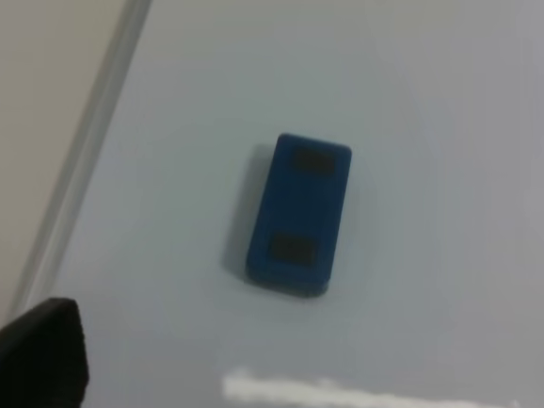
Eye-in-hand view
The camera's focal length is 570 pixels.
i need the depth for the eraser located at <299, 213> Estimated at 385 millimeters.
i need the depth for the spot at pixel <136, 396> Estimated at 350 millimeters.
i need the depth for the spot at pixel <379, 330> Estimated at 378 millimeters.
i need the depth for the spot at pixel <501, 357> Estimated at 372 millimeters.
i need the depth for the spot at pixel <21, 255> Estimated at 391 millimeters.
i need the depth for the spot at pixel <534, 223> Estimated at 415 millimeters.
For this image, determine the depth of the spot at pixel <158, 375>. It's 356 millimeters away.
Distance from the spot at pixel <21, 255> to the eraser located at <299, 213>? About 191 millimeters.
